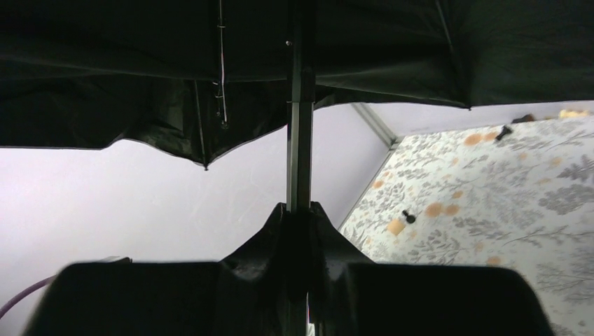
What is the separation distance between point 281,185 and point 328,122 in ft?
0.783

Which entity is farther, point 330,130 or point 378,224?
point 330,130

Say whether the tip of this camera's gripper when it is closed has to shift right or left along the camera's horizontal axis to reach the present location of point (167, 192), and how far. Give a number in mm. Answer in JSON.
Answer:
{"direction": "left", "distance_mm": 314}

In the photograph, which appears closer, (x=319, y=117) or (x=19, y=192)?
(x=19, y=192)

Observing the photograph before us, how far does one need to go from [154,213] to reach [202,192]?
0.117 meters

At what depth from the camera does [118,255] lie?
0.675m

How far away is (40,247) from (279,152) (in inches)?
22.16

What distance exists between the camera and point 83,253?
0.646m

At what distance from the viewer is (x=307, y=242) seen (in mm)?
113

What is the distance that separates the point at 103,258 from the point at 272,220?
71.1 centimetres

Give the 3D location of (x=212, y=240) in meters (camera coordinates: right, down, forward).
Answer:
(-0.220, 0.174, 0.764)

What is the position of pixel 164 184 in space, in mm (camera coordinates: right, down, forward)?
(-320, 31, 713)

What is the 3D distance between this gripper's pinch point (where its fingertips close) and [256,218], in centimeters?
68.1

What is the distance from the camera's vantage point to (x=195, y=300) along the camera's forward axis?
31mm

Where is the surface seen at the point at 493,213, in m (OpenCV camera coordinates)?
(0.337, 0.074, 0.523)

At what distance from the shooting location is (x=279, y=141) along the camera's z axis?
83.6 cm

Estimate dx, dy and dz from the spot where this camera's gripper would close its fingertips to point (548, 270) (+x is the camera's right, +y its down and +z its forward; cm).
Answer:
(33.7, 11.6, 25.6)

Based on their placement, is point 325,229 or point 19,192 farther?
point 19,192

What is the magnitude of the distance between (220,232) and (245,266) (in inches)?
28.97

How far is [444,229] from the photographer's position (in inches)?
22.57

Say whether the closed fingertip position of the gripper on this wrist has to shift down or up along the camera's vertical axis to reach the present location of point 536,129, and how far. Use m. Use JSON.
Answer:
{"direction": "up", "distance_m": 0.101}

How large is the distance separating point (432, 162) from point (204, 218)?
1.899ft

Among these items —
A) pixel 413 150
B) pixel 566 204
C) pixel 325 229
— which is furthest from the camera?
pixel 413 150

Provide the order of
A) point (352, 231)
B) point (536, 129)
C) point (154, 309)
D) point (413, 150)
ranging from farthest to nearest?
point (413, 150), point (352, 231), point (536, 129), point (154, 309)

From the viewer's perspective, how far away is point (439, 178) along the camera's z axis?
68.1 centimetres

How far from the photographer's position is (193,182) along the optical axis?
2.433ft

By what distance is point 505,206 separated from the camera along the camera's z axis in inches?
20.35
